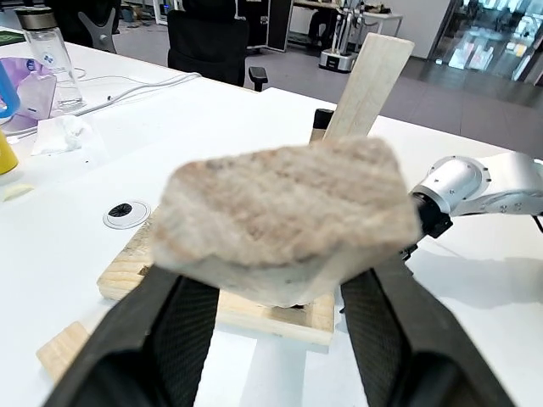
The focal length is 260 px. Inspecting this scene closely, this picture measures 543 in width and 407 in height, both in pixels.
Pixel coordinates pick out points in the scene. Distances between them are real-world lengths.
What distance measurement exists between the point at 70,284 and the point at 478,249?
510 millimetres

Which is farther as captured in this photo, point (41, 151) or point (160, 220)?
point (41, 151)

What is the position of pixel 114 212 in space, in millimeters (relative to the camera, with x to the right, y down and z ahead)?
(-223, -12, 354)

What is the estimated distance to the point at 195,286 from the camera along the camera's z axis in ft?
0.235

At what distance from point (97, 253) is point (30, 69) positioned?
0.483 m

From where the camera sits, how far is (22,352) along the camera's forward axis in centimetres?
22.2

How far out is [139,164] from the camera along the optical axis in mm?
448

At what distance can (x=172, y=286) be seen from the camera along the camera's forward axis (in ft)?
0.210

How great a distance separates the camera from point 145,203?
375 millimetres

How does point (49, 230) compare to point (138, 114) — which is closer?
point (49, 230)

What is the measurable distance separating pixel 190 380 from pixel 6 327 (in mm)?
290

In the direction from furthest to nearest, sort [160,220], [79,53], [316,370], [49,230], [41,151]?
[79,53] → [41,151] → [49,230] → [316,370] → [160,220]

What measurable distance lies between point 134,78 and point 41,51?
273mm

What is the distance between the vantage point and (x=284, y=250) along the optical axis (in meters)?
0.055

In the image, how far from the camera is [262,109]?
67.0 cm

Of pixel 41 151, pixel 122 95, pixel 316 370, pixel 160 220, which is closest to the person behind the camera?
pixel 160 220

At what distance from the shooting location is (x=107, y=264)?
29.6 centimetres

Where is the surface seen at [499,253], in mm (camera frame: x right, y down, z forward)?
(310, 46, 357)

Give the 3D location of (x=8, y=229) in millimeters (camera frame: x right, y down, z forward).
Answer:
(-342, 11, 323)

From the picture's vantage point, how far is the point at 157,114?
0.600m

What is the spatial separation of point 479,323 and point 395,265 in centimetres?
30.0

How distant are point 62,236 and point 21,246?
0.141 feet

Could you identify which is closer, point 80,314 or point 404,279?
point 404,279
